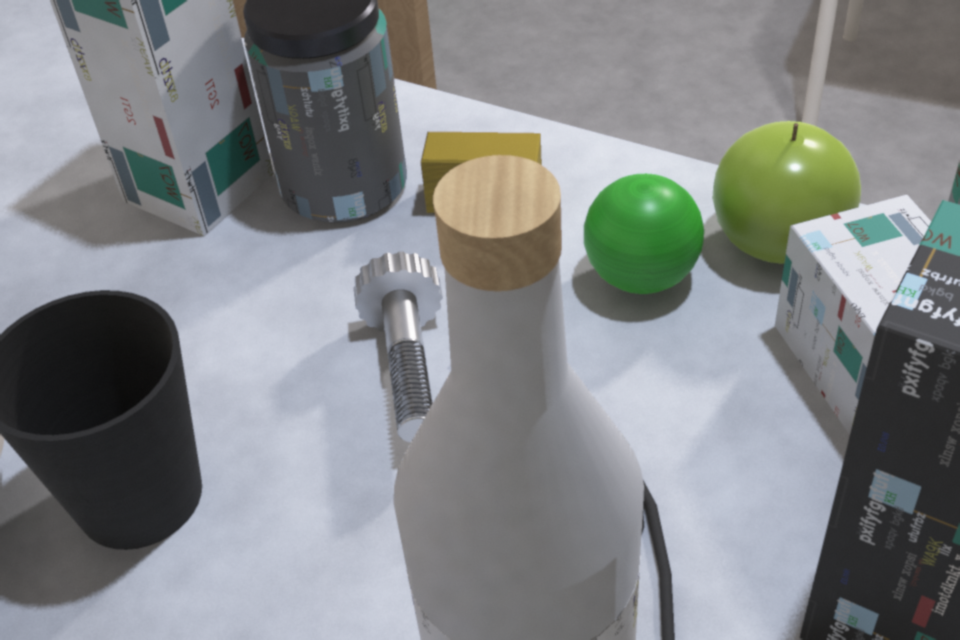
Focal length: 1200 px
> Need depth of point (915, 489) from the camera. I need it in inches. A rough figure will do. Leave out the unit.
17
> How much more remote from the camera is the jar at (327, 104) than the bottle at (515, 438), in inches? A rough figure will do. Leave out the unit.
14
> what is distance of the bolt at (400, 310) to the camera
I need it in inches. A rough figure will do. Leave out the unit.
25
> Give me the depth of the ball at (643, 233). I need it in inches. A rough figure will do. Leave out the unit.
25
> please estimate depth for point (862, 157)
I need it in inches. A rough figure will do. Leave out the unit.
87
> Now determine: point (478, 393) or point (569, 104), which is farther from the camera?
point (569, 104)
